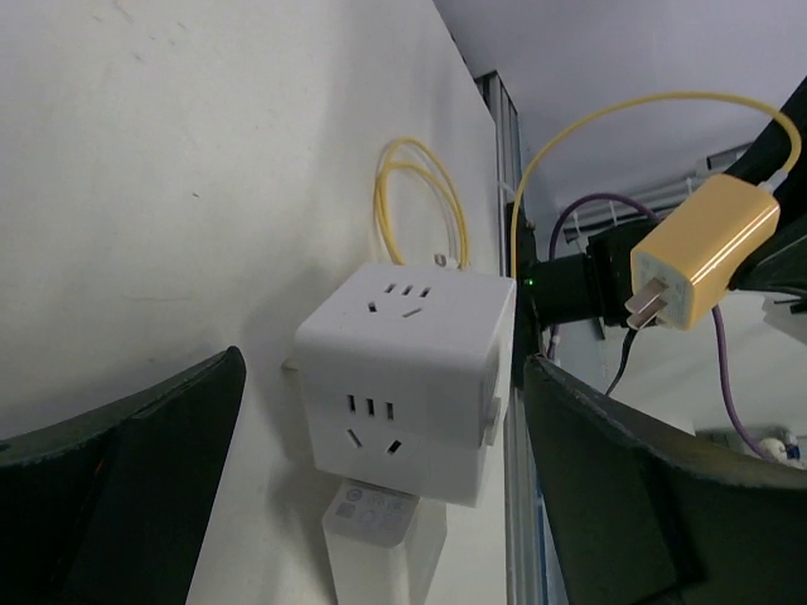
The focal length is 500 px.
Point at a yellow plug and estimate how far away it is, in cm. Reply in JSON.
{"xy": [685, 264], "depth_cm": 17.0}
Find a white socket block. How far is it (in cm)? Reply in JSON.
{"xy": [405, 356], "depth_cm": 14.2}
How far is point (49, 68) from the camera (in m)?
0.13
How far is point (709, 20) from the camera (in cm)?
51.2
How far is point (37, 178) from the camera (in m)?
0.12
